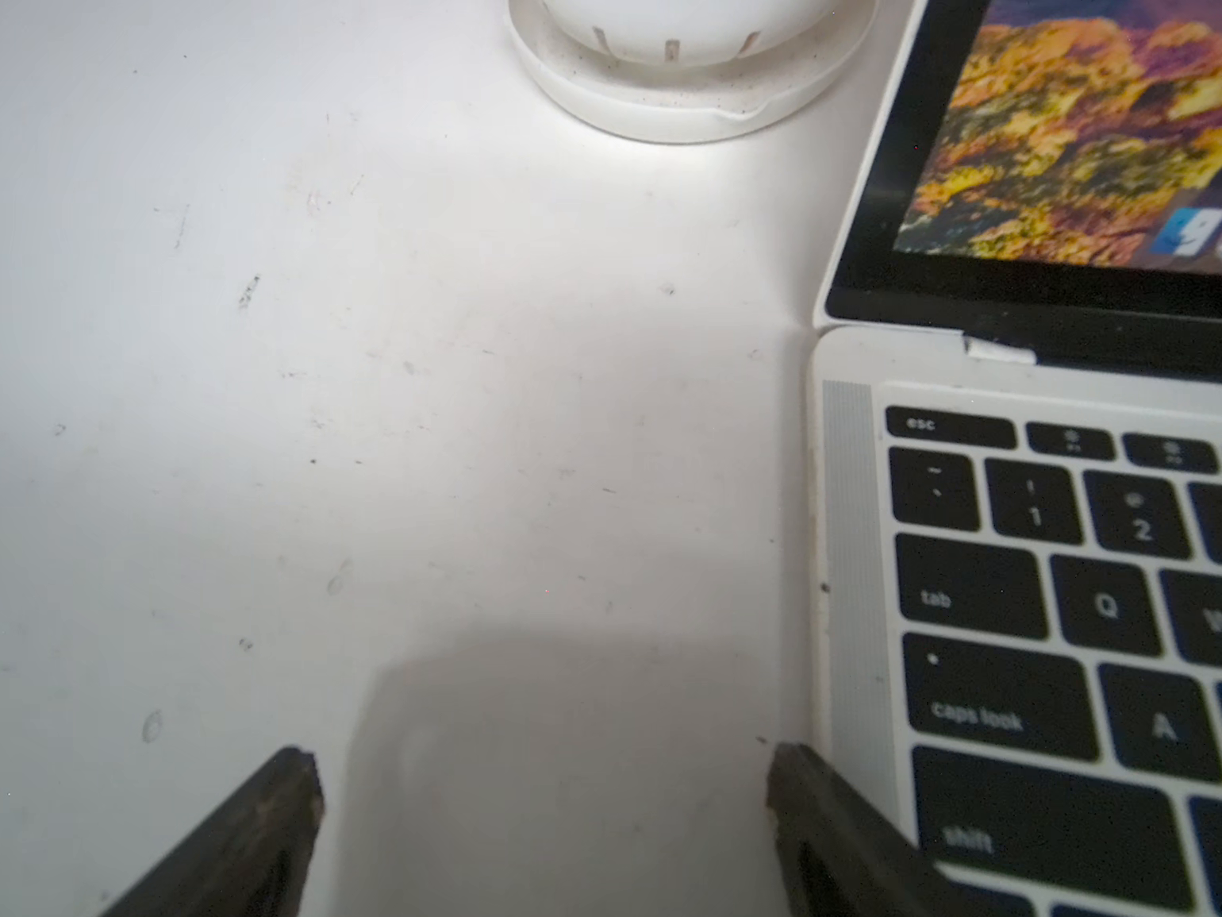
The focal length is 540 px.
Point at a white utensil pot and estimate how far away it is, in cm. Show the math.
Position in the image: (685, 74)
Opposite edges: (526, 72), (840, 72)
Size in pixels = 840 - 526 = 314 px
Physical size ≈ 9.4 cm
Distance = focal length · physical size / size in pixels = 540 · 9.4 / 314 = 16.2 cm
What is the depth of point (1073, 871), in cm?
8.5
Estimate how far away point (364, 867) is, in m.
0.097
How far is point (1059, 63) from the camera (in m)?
0.089
